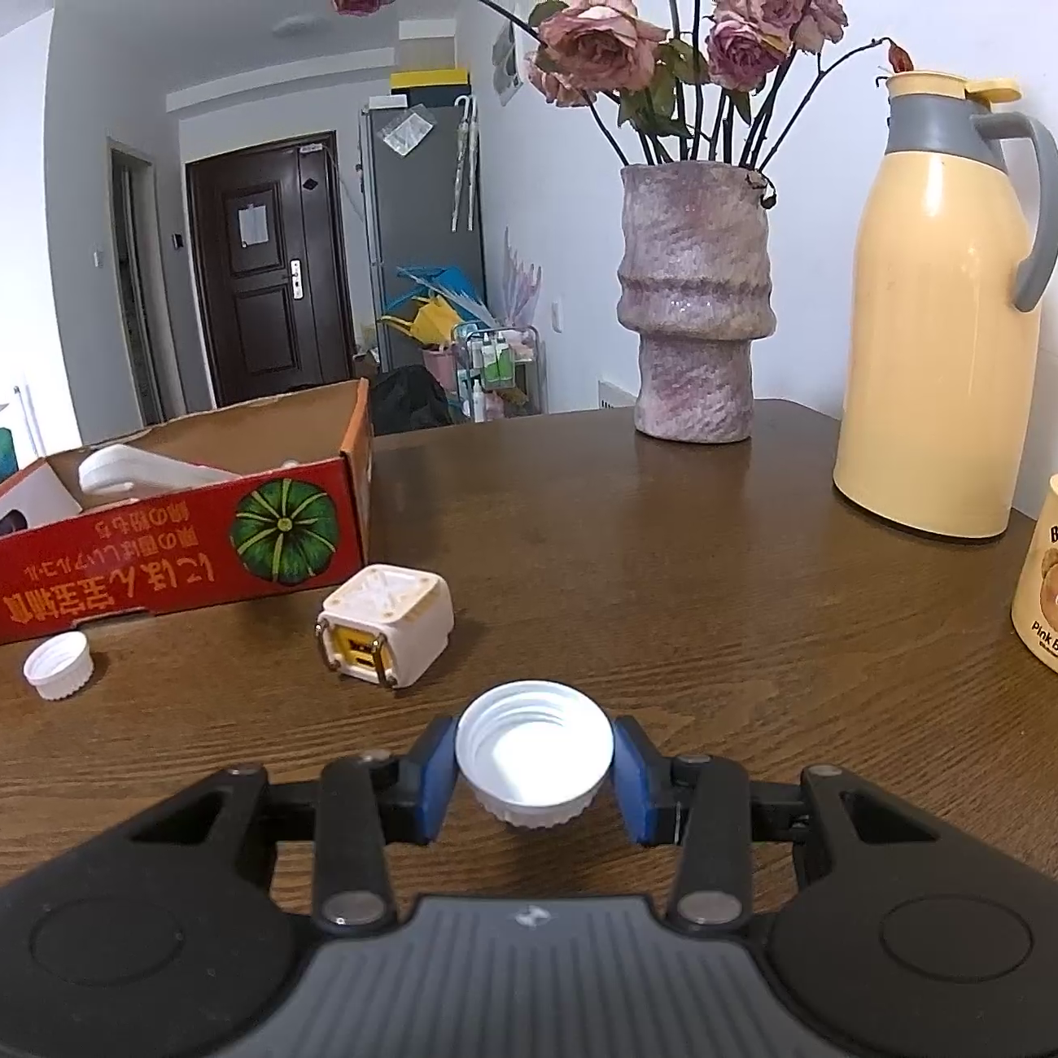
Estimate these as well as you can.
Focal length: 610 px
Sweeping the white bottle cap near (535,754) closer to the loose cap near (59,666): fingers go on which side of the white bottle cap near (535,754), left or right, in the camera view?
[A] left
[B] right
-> B
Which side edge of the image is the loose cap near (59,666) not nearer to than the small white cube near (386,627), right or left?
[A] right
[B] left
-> A
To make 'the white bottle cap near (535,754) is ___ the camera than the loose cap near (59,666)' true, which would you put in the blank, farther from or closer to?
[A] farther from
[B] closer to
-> B
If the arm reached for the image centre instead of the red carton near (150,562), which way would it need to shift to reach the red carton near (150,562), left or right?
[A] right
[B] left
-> B
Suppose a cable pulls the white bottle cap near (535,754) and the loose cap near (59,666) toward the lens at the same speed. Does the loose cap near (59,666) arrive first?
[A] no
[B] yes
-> A
